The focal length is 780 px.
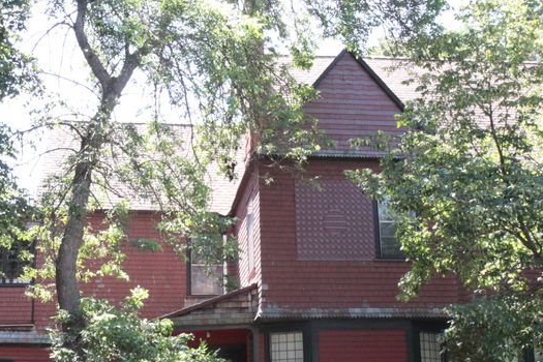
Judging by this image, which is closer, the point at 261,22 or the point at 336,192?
the point at 261,22

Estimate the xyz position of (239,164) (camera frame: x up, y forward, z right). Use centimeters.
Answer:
(41, 1989, -83)

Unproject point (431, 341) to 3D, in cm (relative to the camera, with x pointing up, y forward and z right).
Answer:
(-339, 1647, 336)

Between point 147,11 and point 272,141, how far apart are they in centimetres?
414

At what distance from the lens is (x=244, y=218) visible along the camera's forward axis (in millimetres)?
18630

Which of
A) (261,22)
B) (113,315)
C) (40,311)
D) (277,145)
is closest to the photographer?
(113,315)

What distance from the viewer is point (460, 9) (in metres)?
12.0

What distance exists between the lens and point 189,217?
12453 mm

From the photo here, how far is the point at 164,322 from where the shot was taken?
10446 mm

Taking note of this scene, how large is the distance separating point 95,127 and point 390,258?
7770mm

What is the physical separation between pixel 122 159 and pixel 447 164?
504cm

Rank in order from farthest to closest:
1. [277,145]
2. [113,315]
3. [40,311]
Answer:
[40,311] > [277,145] > [113,315]

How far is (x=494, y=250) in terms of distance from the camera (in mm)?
11287

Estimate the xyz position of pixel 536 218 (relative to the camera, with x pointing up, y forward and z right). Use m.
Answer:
(-0.49, 10.24, 3.40)

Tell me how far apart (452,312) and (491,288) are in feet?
4.03

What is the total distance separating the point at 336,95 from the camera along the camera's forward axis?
681 inches

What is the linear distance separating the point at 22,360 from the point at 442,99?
40.9 feet

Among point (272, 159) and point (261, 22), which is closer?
point (261, 22)

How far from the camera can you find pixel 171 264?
20232 millimetres

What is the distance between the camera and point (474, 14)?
11.8 metres

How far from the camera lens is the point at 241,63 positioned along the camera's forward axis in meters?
12.5

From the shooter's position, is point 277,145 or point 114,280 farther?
point 114,280

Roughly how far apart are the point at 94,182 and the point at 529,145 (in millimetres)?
6530
